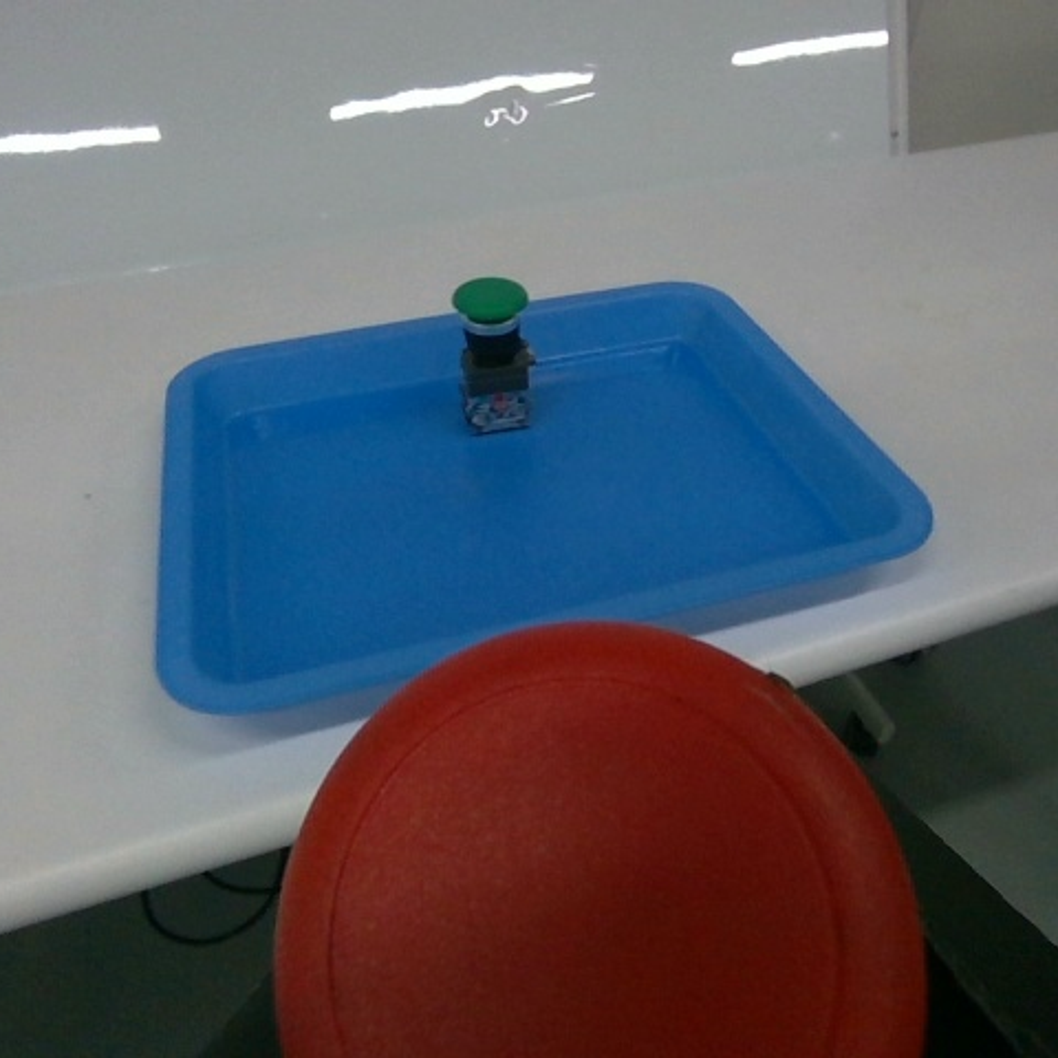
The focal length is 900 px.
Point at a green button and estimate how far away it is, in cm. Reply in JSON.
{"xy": [492, 298], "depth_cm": 43.8}
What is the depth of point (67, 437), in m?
0.492
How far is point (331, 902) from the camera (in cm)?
6.3
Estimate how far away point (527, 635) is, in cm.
7.1
